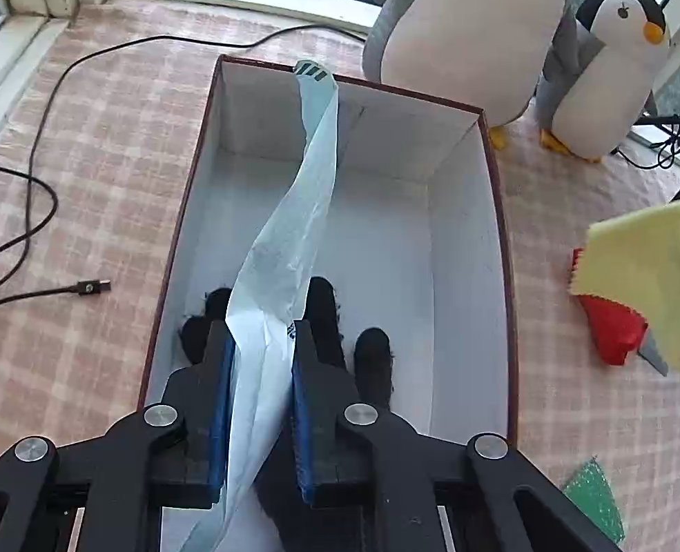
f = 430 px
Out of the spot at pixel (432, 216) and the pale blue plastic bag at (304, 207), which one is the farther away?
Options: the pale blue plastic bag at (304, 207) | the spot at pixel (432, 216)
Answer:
the spot at pixel (432, 216)
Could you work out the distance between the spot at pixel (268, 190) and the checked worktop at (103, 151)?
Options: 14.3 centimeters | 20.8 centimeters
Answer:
14.3 centimeters
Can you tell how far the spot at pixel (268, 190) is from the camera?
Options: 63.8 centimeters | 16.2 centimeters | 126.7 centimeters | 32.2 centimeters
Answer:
32.2 centimeters
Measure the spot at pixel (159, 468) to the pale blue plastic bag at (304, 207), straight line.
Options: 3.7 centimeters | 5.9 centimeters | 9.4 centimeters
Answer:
9.4 centimeters
